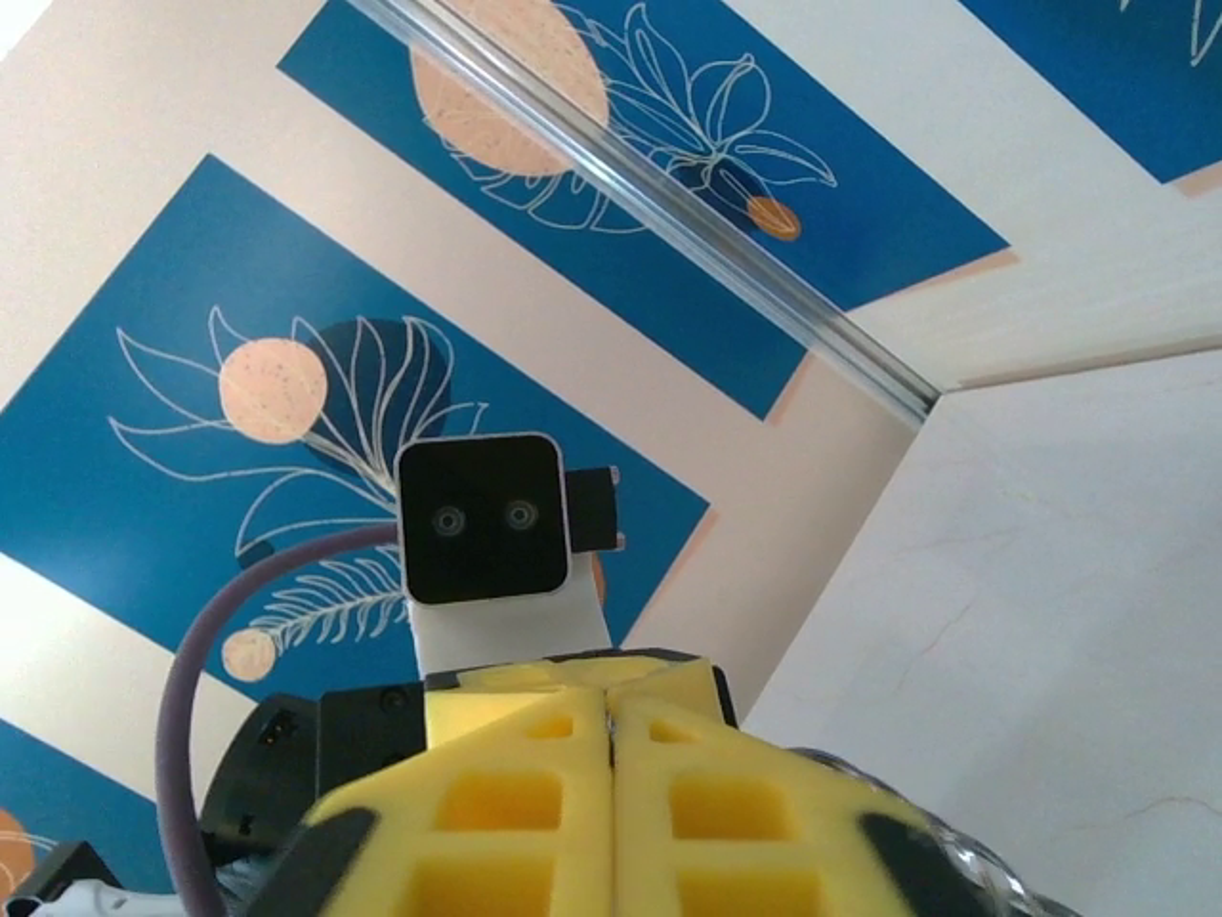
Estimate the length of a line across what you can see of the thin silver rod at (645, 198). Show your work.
True size ≈ 5.2 cm
Endpoints: (633, 215), (664, 174)
Apparent size = sqrt((664 - 633)^2 + (215 - 174)^2) = 51 px
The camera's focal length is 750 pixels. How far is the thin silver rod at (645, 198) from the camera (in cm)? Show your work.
Depth = focal length * true size / apparent size = 750 * 5.2 / 51 = 76.5 cm
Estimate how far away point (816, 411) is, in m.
0.840
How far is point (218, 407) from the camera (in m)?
0.718
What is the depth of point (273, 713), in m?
0.241
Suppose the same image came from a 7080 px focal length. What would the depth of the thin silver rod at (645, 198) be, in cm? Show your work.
Depth = focal length * true size / apparent size = 7080 * 5.2 / 51 = 721.9 cm
